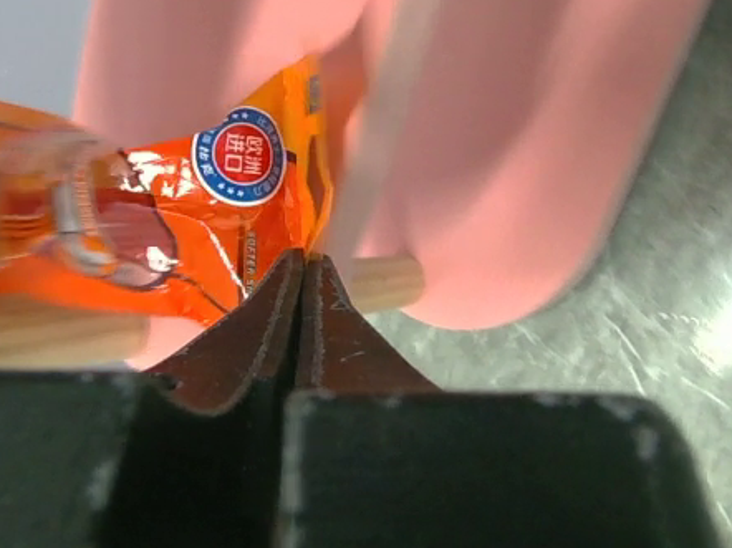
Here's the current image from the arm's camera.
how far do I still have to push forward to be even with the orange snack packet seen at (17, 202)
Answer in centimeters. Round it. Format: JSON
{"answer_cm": 3}
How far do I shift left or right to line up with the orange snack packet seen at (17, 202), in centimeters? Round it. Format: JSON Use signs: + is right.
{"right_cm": -8}
